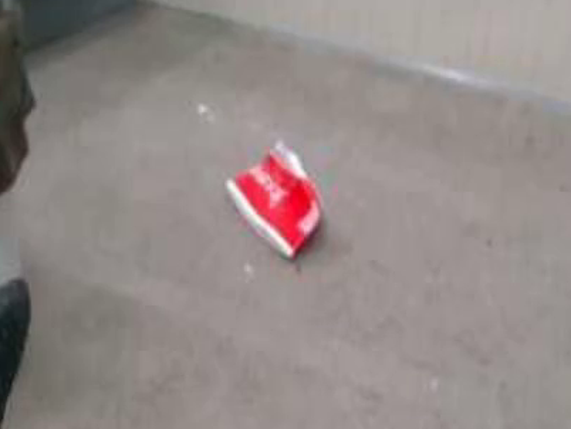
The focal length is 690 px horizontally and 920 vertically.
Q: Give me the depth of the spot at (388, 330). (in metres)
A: 0.810
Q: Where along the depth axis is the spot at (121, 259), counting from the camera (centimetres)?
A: 87.1
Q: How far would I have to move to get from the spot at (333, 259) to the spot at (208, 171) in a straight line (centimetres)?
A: 27.1
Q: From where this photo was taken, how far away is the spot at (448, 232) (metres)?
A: 1.004
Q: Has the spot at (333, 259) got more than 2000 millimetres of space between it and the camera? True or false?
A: False
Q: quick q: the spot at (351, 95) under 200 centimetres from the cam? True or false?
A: True
